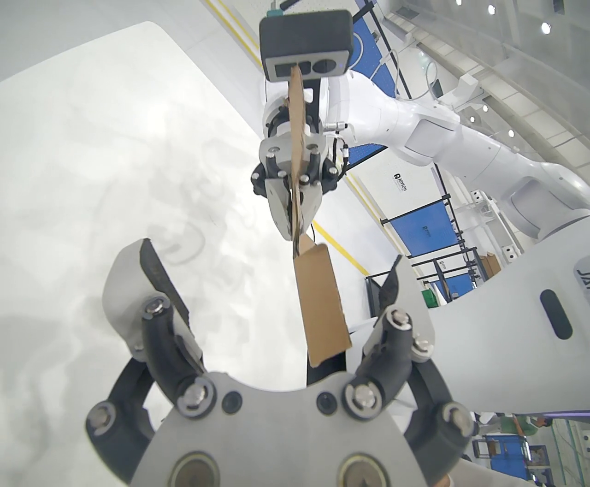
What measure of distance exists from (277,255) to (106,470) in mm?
406

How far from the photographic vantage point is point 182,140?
1.262 ft

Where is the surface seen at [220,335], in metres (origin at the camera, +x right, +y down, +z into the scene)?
(-0.090, 0.129, 0.320)

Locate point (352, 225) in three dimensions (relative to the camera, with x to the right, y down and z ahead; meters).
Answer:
(0.916, -0.286, 2.857)

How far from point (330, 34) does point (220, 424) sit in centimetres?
21.7

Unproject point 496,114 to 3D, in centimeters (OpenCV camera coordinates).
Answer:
(400.7, -248.8, 377.0)

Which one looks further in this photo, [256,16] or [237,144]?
[256,16]

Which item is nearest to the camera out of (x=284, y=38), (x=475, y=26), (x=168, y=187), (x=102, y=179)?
(x=284, y=38)

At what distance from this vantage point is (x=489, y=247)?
148.02 inches

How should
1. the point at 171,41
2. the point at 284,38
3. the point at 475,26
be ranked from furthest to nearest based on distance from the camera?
the point at 475,26
the point at 171,41
the point at 284,38

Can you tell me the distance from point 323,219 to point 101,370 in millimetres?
2180

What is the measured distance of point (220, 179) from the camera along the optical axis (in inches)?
16.93

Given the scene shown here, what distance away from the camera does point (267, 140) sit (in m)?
0.231

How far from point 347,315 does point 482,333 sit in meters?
1.690

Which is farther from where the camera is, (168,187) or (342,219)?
(342,219)

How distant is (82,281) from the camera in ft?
0.706

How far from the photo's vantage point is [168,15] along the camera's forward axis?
57.32 inches

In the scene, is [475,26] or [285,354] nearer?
[285,354]

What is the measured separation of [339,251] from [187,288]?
6.985 feet

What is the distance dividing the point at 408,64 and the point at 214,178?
19.330 ft

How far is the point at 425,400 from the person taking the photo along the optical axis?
0.071 meters

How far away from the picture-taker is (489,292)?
1.228ft

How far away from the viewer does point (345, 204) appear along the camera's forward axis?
2.934 m
